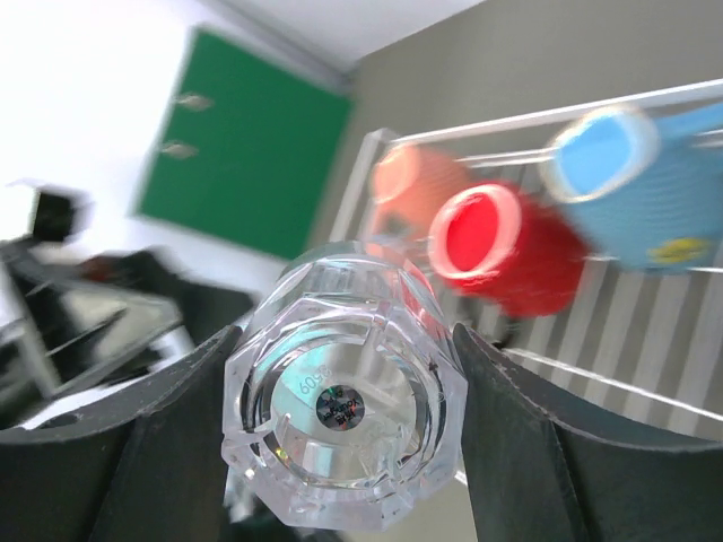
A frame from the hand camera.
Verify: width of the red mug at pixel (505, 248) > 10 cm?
no
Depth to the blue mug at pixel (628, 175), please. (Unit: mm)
218 mm
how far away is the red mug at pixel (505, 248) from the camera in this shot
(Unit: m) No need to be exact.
0.29 m
